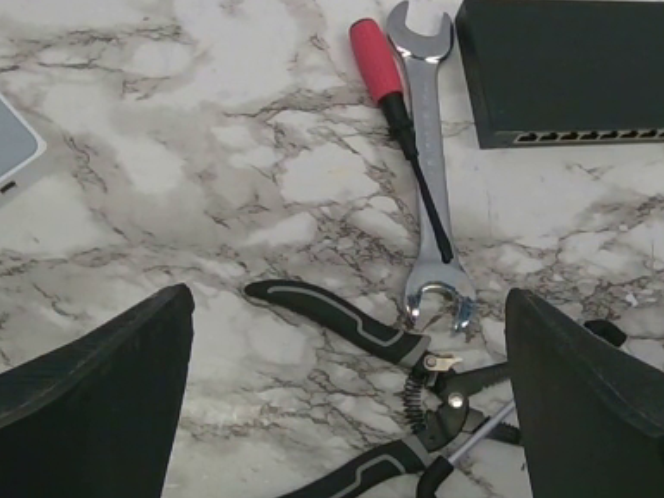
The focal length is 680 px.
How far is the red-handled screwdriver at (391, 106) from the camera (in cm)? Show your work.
Actual size ≈ 16.5 cm
Edges: (360, 19), (448, 261)
Apparent size = √((448 − 360)² + (261 − 19)²) = 258 px
Distance = focal length × actual size / apparent size = 680 × 16.5 / 258 = 43.5 cm
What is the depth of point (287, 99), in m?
0.418
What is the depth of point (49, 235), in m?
0.361
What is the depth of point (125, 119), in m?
0.393
